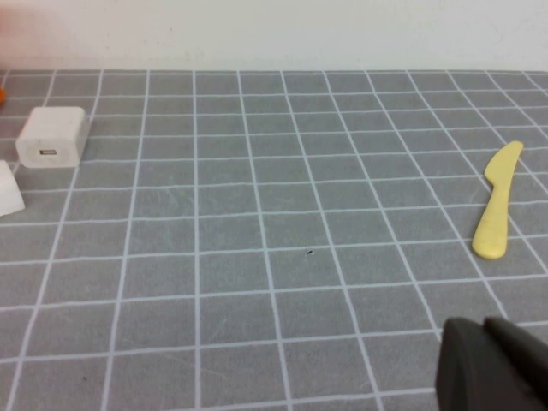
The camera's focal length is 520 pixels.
What's the range from the camera to point (134,265)? In millimeters, please. -> 359
Point (52,369) — depth? In millimeters, please. -> 296
How far is point (216,362) from where the picture was taken? In millimeters, please. -> 307
